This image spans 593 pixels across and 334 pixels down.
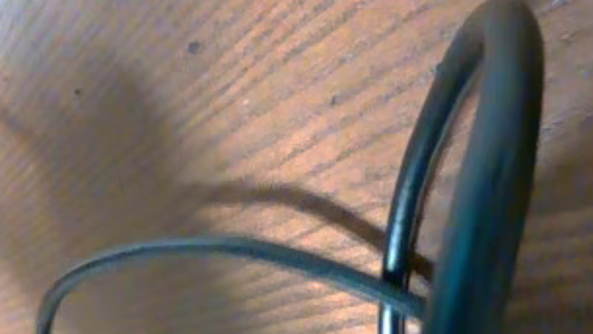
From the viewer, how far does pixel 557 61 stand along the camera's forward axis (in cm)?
8.5

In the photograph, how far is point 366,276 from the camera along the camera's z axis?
4.50 inches

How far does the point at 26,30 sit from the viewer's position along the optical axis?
198 millimetres

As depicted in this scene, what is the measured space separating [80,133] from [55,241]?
1.96 inches

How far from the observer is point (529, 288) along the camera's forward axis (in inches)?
3.69

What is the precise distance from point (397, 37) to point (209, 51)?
0.049m

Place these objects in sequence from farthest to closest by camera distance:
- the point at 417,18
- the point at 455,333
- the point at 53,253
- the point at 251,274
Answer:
the point at 53,253 → the point at 251,274 → the point at 417,18 → the point at 455,333

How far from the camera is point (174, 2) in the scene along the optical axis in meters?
0.144

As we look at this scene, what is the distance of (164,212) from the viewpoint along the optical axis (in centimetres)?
16.5

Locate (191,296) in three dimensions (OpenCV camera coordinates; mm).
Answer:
(-27, 34, 164)

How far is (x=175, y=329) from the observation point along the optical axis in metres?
0.174

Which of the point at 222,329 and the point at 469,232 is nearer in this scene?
the point at 469,232

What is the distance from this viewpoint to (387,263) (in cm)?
10.9

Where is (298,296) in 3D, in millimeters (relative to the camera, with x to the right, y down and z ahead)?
(1, 28, 134)

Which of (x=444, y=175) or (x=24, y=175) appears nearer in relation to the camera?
(x=444, y=175)

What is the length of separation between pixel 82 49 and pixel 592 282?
142mm

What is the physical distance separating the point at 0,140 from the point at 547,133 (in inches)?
7.83

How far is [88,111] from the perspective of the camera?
182 millimetres

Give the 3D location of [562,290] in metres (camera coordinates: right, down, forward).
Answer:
(0.040, 0.018, 0.090)

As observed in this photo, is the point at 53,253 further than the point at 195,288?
Yes

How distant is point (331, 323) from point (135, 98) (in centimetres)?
7.6

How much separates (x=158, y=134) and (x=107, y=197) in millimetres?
36

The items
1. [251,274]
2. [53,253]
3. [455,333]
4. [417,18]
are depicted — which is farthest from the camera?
[53,253]
